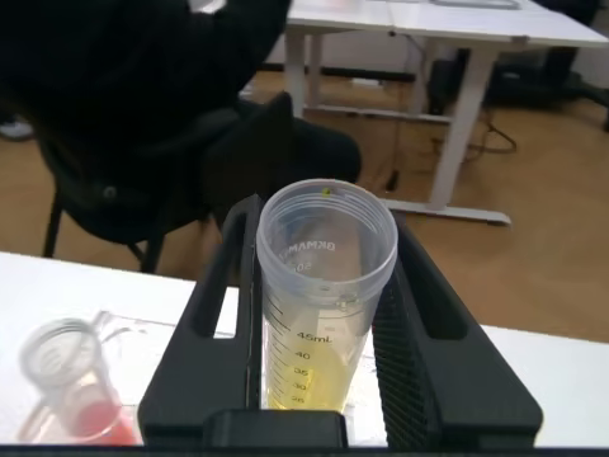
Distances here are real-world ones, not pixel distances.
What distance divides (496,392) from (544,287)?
152.5cm

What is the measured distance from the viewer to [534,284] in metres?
1.40

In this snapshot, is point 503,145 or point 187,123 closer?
point 187,123

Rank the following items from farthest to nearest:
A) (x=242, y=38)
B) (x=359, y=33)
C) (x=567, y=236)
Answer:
1. (x=359, y=33)
2. (x=567, y=236)
3. (x=242, y=38)

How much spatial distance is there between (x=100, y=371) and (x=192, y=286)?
18.7cm

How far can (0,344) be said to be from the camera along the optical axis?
0.30 m

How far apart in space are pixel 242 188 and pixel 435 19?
2.842 ft

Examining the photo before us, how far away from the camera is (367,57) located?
2948mm

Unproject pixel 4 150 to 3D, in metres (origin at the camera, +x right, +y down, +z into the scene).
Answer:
(-1.455, -0.379, 1.905)

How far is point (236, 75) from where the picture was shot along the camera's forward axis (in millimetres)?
695

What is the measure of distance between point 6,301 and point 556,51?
294.5 centimetres

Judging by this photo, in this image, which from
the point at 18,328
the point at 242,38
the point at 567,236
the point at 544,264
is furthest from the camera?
the point at 567,236

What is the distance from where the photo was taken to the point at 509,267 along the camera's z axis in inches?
57.48

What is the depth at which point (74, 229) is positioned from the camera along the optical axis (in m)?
1.49

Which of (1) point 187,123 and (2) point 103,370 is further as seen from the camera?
(1) point 187,123

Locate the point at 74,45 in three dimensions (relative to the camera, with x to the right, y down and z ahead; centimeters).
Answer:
(-31.1, -24.7, 53.7)

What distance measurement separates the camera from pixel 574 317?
1293mm

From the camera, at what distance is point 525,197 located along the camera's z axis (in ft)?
5.95

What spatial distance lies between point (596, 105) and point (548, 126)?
1.801 ft

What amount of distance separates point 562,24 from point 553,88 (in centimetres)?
136.9

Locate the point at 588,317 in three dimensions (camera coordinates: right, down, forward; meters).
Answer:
(0.865, 0.274, 1.297)

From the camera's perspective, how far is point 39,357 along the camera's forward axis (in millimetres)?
166

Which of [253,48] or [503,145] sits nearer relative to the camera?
[253,48]
